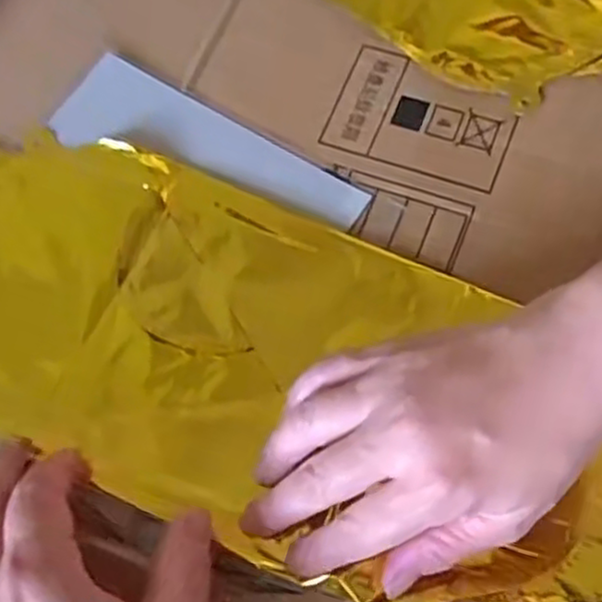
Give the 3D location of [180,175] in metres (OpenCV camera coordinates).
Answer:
(-0.056, -0.055, 0.374)

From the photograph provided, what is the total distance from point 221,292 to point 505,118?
6.63 inches

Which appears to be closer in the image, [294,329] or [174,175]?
[294,329]

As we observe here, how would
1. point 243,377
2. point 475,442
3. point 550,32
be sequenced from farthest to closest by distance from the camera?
1. point 550,32
2. point 243,377
3. point 475,442

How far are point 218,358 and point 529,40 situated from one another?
0.785ft

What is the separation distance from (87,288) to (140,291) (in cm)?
2.6

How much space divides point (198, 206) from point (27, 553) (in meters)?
0.18

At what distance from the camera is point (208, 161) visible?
15.02 inches

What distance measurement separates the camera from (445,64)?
15.78 inches

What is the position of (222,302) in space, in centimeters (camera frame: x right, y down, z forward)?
(-3.5, 0.3, 33.9)

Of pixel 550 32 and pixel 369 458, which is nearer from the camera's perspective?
pixel 369 458

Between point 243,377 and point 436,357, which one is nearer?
point 436,357

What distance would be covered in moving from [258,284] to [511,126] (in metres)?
0.15

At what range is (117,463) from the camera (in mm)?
313

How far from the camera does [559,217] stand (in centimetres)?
35.7

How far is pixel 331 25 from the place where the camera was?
0.41 metres

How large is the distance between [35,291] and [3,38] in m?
0.17

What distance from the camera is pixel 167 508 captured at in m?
0.30

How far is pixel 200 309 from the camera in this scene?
1.113ft

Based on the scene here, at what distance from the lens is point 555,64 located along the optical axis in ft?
1.29

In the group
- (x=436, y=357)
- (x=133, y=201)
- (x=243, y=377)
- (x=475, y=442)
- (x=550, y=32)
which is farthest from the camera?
(x=550, y=32)

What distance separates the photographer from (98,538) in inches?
11.82

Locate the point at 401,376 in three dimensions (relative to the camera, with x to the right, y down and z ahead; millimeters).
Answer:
(36, 28, 259)
